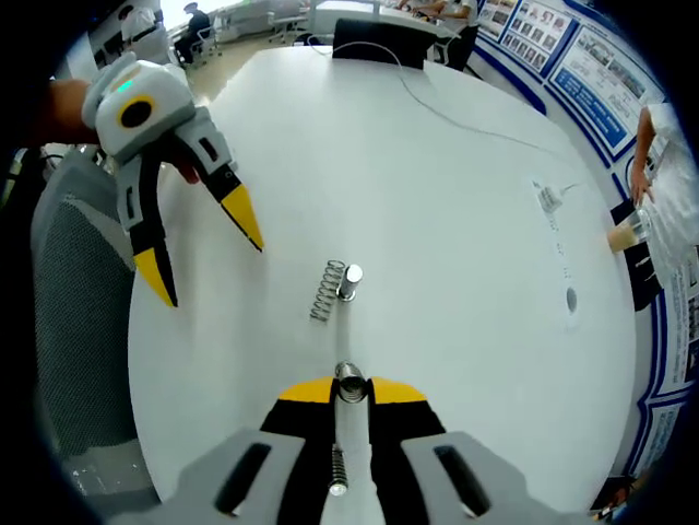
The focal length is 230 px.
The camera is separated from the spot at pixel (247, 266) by 197 millimeters.
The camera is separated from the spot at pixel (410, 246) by 224 millimeters.
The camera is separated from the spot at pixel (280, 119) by 267 millimeters.
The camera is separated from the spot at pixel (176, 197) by 210 millimeters.
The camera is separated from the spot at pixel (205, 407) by 150 millimeters.
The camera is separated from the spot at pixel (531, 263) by 243 millimeters.
